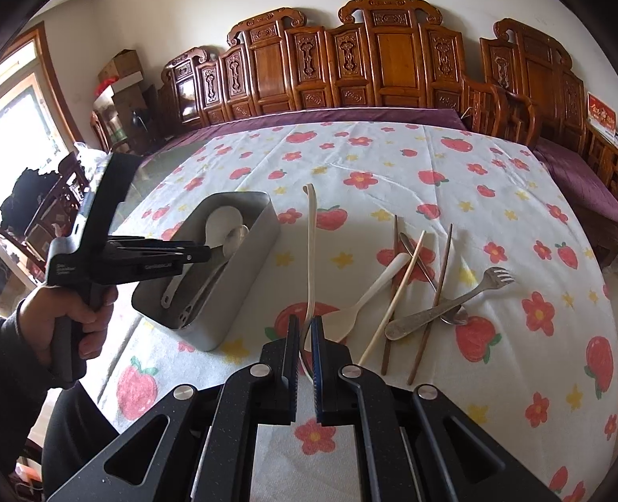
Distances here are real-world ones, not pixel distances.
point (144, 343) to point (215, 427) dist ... 28.4 centimetres
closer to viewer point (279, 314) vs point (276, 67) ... point (279, 314)
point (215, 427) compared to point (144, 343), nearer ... point (215, 427)
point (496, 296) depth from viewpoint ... 20.7 centimetres
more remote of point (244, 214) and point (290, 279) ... point (244, 214)
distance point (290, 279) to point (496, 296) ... 23.9 centimetres
